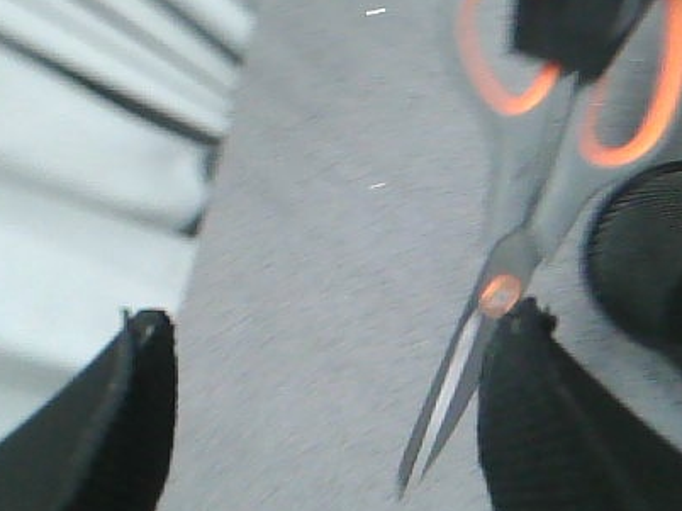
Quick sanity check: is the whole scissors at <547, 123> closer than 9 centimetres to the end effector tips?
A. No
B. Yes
A
